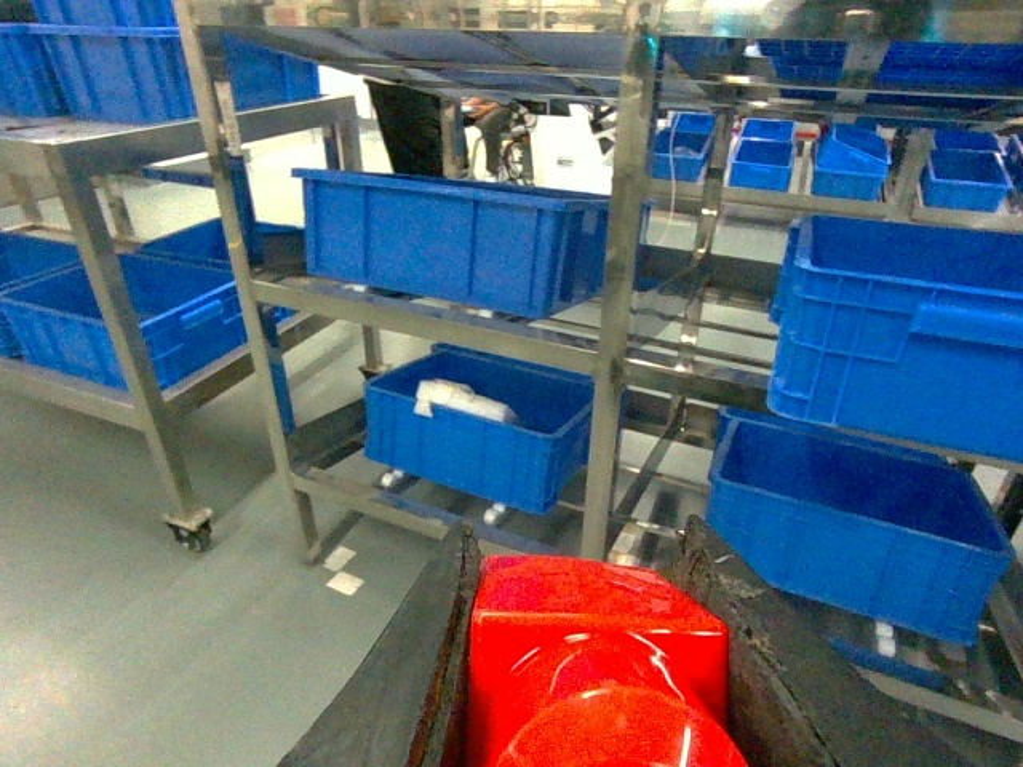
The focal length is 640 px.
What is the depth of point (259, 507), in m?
1.614
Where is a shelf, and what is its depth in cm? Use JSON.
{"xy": [622, 272], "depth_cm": 80.2}
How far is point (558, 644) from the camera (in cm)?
7.2
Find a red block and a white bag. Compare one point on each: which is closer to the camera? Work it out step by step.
Red block: at (595, 647), depth ≈ 7.4 cm
White bag: at (465, 401), depth ≈ 120.7 cm
Compare the depths: 7.4 < 120.7
Answer: red block
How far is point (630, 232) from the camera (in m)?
0.778
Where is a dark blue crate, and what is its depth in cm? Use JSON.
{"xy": [456, 238], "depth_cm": 95.9}
